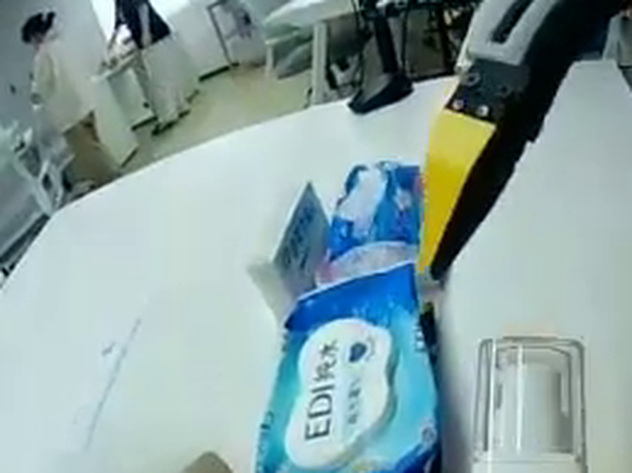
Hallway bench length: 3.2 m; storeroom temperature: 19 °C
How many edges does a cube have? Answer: Twelve edges
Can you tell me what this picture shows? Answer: A black and yellow gripper reaches over a white table holding blue packages and a clear plastic container, with people standing in the room behind.
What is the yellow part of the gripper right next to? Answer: It is next to the blue packages on the table.
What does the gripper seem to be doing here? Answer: It seems to be reaching for or handling the packages on the table.
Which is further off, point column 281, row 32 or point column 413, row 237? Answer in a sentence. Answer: The more distant is point column 281, row 32.
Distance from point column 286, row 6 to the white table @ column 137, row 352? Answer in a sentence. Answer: My estimate is 2.06 m.
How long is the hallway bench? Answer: The hallway bench is 3.2 m long.
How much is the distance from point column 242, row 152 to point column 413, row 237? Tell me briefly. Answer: About 0.48 m apart.
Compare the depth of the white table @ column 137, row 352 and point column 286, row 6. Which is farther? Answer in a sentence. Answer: Point column 286, row 6 is further away.
